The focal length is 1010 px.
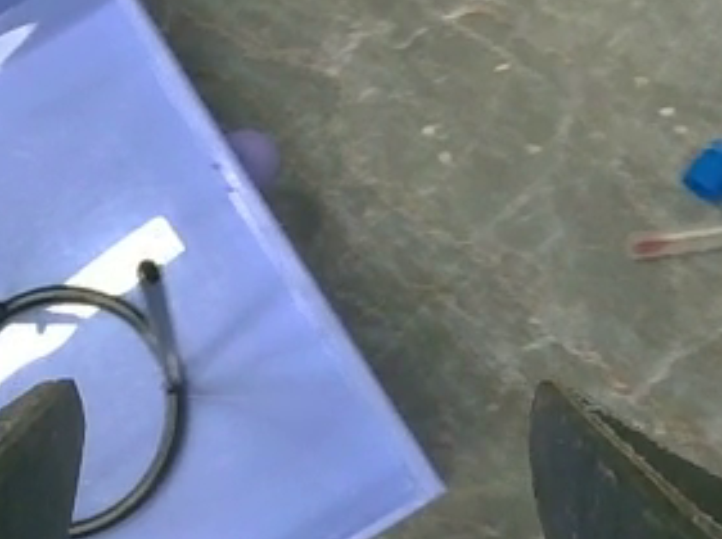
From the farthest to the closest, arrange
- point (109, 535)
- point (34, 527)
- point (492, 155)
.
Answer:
point (492, 155) > point (109, 535) > point (34, 527)

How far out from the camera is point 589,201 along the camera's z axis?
328 mm

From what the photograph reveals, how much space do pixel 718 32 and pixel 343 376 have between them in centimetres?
16.8

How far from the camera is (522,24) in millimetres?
342

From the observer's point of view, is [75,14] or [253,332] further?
[75,14]

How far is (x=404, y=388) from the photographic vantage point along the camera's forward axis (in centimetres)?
32.0

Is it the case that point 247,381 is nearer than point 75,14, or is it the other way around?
point 247,381

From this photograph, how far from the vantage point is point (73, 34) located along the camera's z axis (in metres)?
0.348

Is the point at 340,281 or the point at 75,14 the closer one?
the point at 340,281

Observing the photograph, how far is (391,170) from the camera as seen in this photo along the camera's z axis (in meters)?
0.335

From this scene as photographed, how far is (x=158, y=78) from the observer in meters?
0.343

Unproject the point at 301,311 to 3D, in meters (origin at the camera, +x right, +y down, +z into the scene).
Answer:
(-0.019, 0.014, 0.323)

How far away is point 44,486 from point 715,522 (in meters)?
0.083

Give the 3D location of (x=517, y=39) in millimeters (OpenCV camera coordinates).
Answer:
(52, -77, 341)

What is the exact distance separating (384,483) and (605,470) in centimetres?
20.0

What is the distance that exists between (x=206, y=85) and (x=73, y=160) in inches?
2.06

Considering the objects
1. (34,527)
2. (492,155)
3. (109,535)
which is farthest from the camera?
(492,155)

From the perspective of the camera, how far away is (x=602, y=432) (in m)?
0.121

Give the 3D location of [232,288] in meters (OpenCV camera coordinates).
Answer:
(-0.042, 0.006, 0.326)

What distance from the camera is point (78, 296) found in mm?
326

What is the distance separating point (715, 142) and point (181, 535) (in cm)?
20.8

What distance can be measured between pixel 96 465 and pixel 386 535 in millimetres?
94

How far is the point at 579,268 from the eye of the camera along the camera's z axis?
1.063 feet
